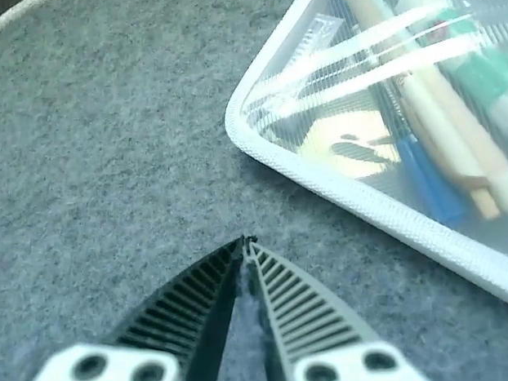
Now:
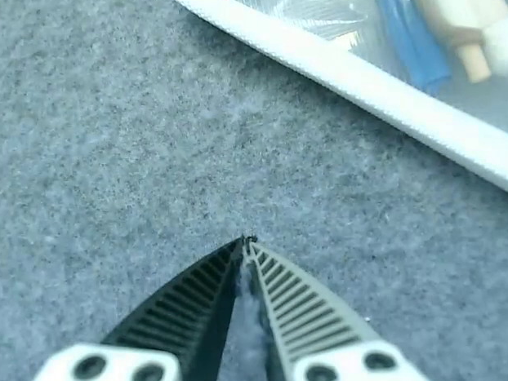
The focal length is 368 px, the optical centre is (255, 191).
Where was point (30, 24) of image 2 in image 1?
[120, 147]
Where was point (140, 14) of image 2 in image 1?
[211, 146]
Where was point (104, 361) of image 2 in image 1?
on the gripper
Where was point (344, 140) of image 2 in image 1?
[380, 263]
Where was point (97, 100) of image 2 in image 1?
[168, 212]
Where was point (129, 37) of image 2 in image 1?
[200, 163]
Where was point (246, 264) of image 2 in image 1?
moved
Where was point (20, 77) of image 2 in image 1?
[105, 188]
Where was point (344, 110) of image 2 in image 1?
[379, 237]
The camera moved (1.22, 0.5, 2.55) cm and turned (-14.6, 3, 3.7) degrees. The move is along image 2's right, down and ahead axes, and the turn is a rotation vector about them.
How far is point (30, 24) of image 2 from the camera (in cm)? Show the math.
Same point in image 1: (120, 147)
Lens distortion: small
Without the rotation = (120, 147) rotated by (14.6, -3, -3.7) degrees = (82, 55)
Disparity in x = 82 − 30 = 52 px
Pixels from centre = 82 − 255 = -173 px
Depth = (focal length × move right − pixels from centre × move ahead) / disparity = (368 × 1.22 − (-173) × 2.55) / 52 = (448.96 − (-441.15)) / 52 = 890.11 / 52 = 17.1 cm
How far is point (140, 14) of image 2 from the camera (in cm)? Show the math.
Same point in image 1: (211, 146)
Lens distortion: small
Without the rotation = (211, 146) rotated by (14.6, -3, -3.7) degrees = (181, 49)
Disparity in x = 181 − 140 = 41 px
Pixels from centre = 181 − 255 = -74 px
Depth = (focal length × move right − pixels from centre × move ahead) / disparity = (368 × 1.22 − (-74) × 2.55) / 41 = (448.96 − (-188.7)) / 41 = 637.66 / 41 = 15.6 cm
